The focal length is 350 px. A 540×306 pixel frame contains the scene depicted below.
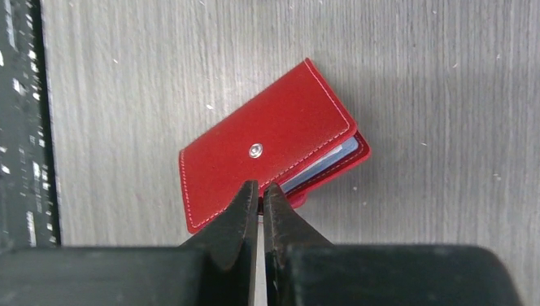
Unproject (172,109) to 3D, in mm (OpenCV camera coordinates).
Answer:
(-69, -31, 247)

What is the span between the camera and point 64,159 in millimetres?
268

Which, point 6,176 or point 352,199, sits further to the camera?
point 6,176

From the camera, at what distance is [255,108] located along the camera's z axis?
20.5 centimetres

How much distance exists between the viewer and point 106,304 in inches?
1.23

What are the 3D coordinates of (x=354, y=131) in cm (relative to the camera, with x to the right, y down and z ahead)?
(4.0, -1.0, 16.6)

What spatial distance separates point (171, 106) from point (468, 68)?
19.3cm

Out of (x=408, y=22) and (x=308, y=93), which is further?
(x=408, y=22)

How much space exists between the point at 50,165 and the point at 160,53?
127 mm

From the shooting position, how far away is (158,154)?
0.253 m

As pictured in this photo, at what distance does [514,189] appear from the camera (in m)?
0.216

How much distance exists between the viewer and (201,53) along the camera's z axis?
0.238 metres

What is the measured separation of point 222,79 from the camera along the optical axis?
23.8 cm

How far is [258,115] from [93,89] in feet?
0.450

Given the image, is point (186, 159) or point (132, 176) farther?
point (132, 176)

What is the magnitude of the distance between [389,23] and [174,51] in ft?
0.466

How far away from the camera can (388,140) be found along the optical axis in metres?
0.225
